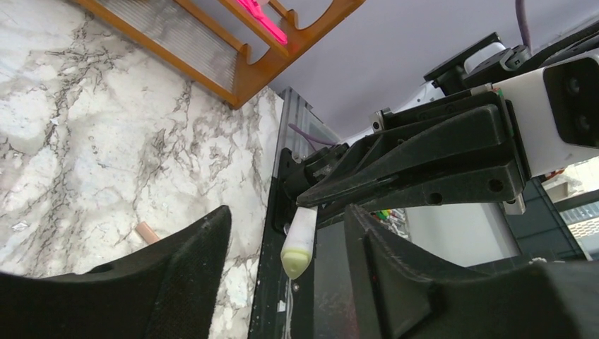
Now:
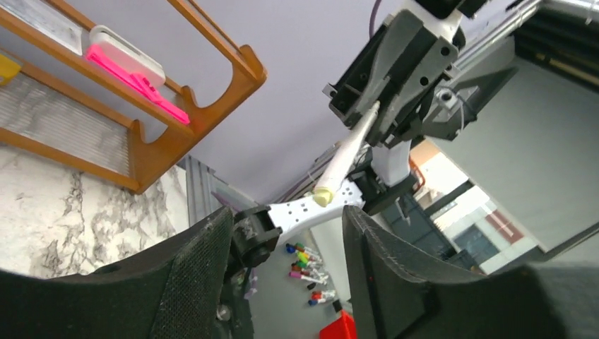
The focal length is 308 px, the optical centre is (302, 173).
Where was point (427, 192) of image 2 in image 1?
[564, 183]
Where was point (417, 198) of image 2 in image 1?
[547, 187]
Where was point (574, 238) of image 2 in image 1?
out of view
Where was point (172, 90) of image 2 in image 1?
[279, 14]
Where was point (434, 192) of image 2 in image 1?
[574, 185]
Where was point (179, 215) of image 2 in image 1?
[269, 137]
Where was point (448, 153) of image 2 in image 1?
out of view
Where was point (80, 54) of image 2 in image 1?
out of view
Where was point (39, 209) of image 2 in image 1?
[156, 102]
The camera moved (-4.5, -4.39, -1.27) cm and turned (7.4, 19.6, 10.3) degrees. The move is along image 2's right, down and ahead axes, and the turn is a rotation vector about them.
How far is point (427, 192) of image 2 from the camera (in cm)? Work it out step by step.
In image 1: (564, 183)
Lens distortion: small
With the camera's turn undone = (564, 183) rotated by (-7.4, -19.6, -10.3) degrees = (421, 187)
Disparity in x = 421 - 427 = -6 px, too small to triangulate
Depth: about 273.1 cm
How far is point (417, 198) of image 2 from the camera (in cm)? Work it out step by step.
In image 1: (547, 187)
Lens distortion: small
With the camera's turn undone = (547, 187) rotated by (-7.4, -19.6, -10.3) degrees = (411, 193)
Disparity in x = 411 - 417 = -6 px, too small to triangulate
Depth: about 265.6 cm
